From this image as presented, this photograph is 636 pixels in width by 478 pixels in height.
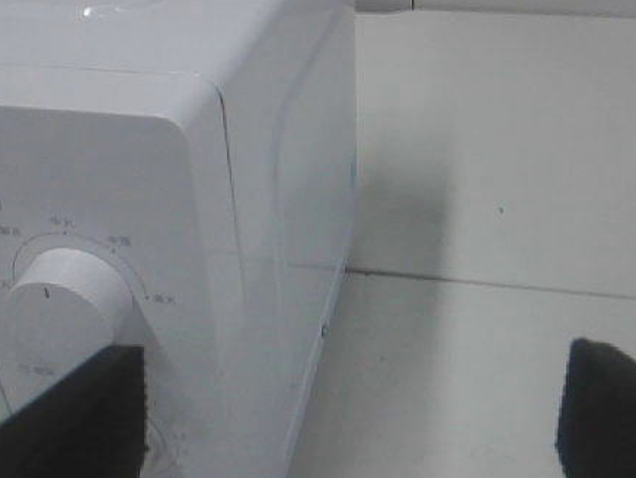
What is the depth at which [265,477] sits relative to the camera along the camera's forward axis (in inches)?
13.64

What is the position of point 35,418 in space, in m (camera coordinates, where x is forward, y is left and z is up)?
(0.094, 0.035, -0.022)

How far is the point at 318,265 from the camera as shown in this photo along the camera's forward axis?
427mm

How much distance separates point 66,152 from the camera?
0.225 meters

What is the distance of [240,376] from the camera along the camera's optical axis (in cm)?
29.3

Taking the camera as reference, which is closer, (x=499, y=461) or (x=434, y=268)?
(x=499, y=461)

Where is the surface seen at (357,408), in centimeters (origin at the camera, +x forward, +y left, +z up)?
(44.3, -2.4, -10.2)

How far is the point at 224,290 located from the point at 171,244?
0.107 ft

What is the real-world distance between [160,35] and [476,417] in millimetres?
290

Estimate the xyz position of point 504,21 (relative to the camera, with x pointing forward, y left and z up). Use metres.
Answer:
(0.923, -0.241, 0.282)

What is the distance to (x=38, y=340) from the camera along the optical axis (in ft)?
0.823

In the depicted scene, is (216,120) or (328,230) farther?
(328,230)

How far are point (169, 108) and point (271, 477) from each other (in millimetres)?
209

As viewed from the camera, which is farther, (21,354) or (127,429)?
(21,354)

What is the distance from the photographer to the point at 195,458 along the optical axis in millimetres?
300

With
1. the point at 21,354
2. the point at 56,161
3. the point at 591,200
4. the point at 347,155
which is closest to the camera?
the point at 56,161

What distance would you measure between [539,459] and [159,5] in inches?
12.18

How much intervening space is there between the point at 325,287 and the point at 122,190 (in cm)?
23.6

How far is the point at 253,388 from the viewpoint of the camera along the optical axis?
313 millimetres

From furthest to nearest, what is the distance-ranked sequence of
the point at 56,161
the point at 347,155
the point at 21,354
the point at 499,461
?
the point at 347,155
the point at 499,461
the point at 21,354
the point at 56,161

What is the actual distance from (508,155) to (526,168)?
0.085 feet

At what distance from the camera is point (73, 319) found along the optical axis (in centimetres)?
24.2

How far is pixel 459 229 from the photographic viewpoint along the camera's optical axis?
1.890 ft
